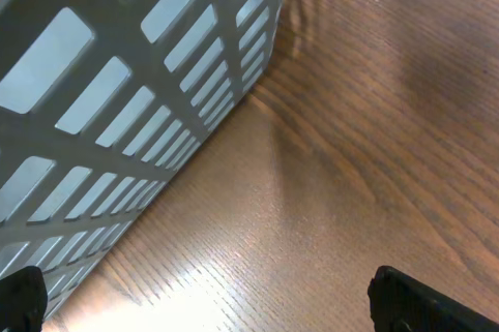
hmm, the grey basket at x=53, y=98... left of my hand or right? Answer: Left.
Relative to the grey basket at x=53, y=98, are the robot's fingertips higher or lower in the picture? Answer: The robot's fingertips are lower in the picture.
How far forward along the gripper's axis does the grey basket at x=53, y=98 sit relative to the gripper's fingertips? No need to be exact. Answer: 1 centimeter.
